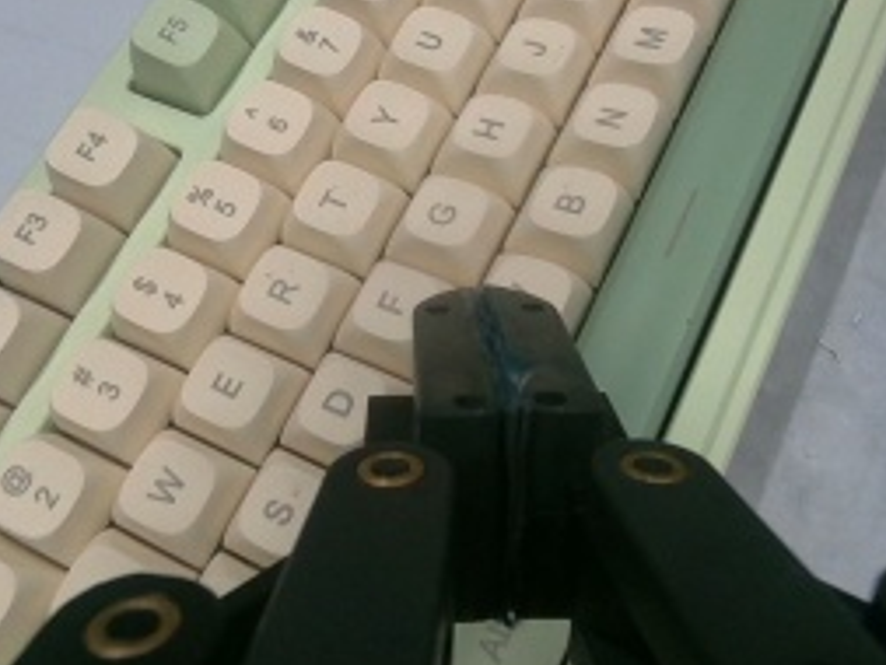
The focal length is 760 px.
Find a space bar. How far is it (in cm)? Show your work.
Position in the image: (677, 253)
Edges: (655, 176), (748, 218)
Apparent size = sqrt((748 - 655)^2 + (218 - 176)^2) = 102 px
Physical size ≈ 1.7 cm
Depth = focal length * physical size / apparent size = 760 * 1.7 / 102 = 12.7 cm
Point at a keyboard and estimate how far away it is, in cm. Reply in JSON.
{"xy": [341, 148], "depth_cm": 13.7}
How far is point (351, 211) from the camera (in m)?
0.132
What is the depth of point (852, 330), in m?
0.142
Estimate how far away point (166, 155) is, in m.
0.144
